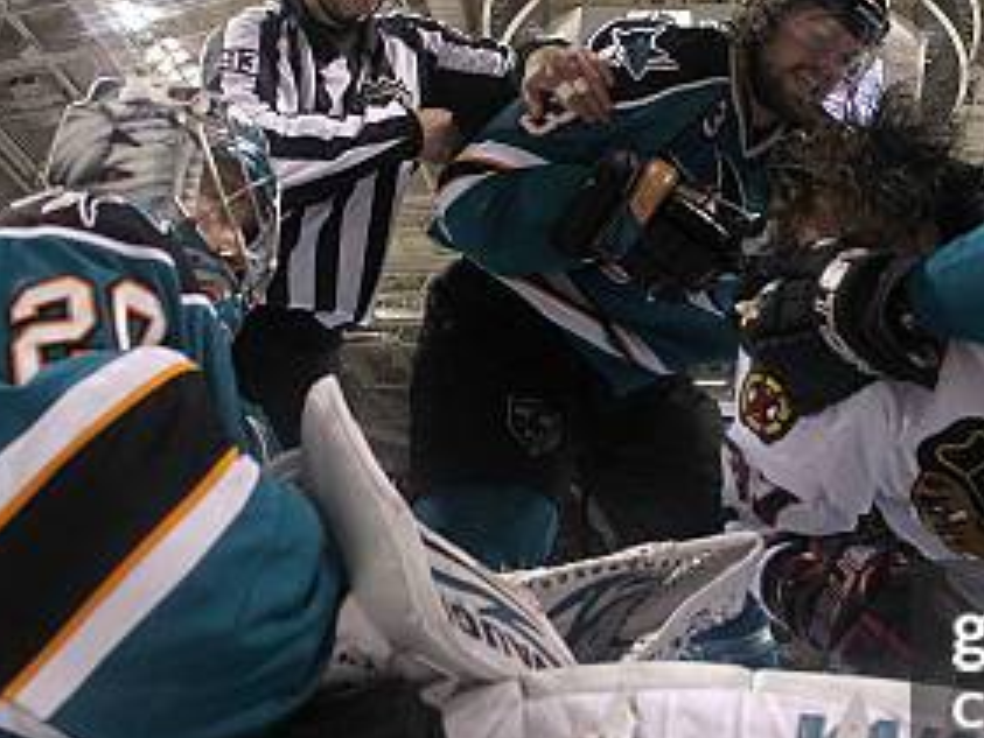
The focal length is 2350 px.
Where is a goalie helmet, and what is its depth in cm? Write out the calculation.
Position in the image: (176, 176)
Opposite edges: (75, 103), (274, 253)
Size in the image = √((274 - 75)² + (253 - 103)²) = 249 px
True size ≈ 25.8 cm
Distance from the camera = focal length · true size / size in the image = 2350 · 25.8 / 249 = 243.5 cm
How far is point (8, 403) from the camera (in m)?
2.070
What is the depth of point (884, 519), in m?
3.698
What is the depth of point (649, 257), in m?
4.107
